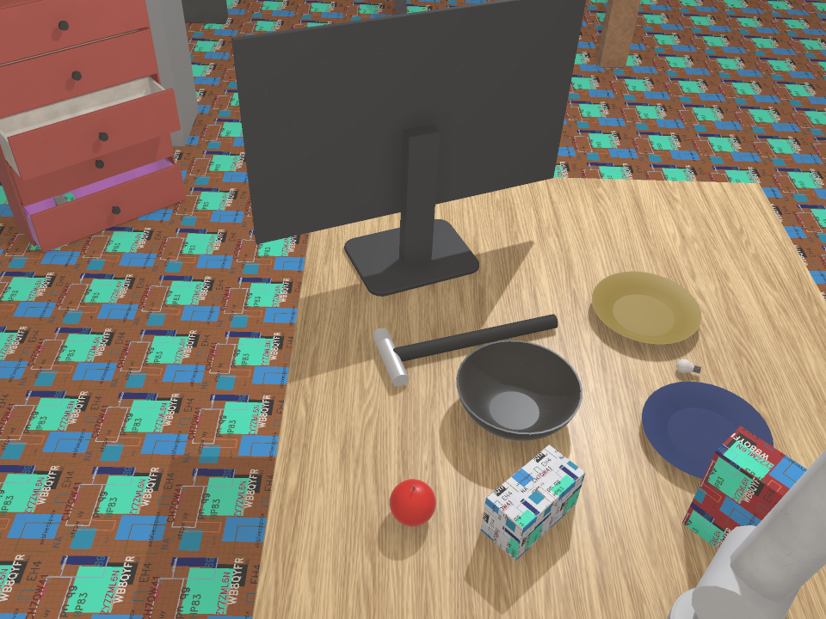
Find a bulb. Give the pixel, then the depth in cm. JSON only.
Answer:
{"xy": [687, 367], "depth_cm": 131.4}

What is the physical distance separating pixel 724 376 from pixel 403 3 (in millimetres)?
2910

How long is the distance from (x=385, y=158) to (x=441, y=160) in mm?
109

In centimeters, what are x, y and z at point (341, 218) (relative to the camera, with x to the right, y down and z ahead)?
(-12.3, -15.6, 139.3)

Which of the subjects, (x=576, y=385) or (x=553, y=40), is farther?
(x=553, y=40)

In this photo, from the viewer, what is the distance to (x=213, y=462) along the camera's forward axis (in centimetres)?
204.5

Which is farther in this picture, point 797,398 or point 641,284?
point 641,284

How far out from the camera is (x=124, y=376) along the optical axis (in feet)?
7.372

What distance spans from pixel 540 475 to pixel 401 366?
0.309 m

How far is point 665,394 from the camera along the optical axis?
1274 millimetres

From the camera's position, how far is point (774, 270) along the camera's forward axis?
1540 millimetres

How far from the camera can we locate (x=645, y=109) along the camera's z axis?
348.3 cm

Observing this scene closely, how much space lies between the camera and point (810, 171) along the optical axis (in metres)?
3.166

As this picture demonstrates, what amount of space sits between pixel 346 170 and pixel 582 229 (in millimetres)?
533

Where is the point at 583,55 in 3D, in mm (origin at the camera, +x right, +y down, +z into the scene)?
(810, -1206, 3852)

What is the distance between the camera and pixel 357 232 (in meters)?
1.577

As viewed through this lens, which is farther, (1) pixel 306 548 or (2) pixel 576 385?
(2) pixel 576 385

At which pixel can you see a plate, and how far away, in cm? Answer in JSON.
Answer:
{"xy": [646, 308], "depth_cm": 144.0}

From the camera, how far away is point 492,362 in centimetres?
128.7
